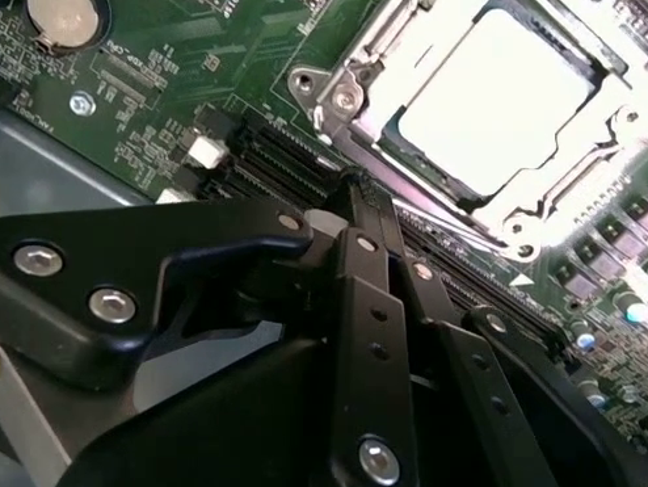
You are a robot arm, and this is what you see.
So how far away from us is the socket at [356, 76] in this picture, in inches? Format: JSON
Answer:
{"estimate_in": 5.9}
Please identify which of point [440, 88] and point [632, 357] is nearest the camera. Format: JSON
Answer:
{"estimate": "point [440, 88]"}
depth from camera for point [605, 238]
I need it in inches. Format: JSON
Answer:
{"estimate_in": 6.9}
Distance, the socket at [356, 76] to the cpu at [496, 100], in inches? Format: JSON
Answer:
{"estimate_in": 1.6}
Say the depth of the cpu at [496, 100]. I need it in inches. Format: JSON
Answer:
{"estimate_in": 5.9}
